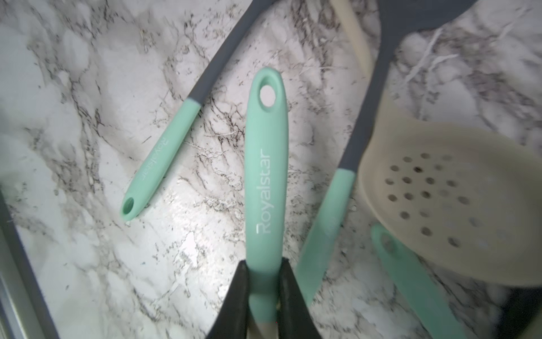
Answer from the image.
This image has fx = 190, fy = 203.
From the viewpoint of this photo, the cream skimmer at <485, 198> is 5.1 inches away.
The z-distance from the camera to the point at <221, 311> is 2.2 inches.
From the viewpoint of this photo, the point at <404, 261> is 4.8 inches away.
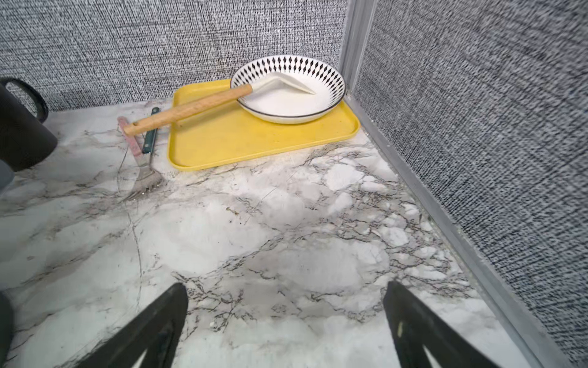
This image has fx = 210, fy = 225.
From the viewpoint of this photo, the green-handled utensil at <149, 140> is 12.8 inches away.
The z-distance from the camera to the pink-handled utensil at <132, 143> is 12.6 inches.
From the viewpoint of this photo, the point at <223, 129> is 13.6 inches away.
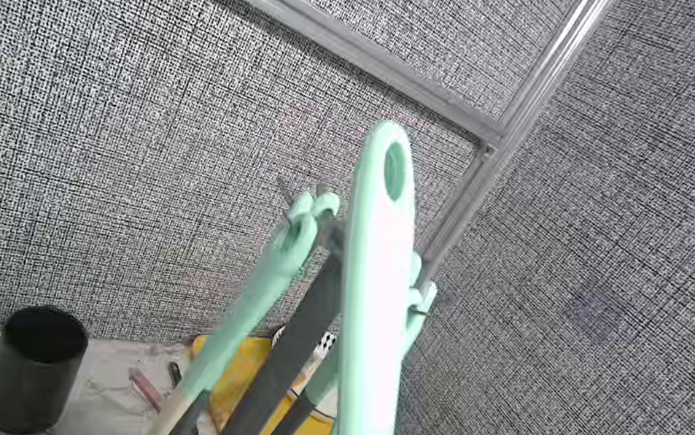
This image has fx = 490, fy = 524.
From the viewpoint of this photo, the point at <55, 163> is 20.9 inches away.
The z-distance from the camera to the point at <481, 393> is 29.8 inches.
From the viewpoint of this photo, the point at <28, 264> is 22.2 inches away.
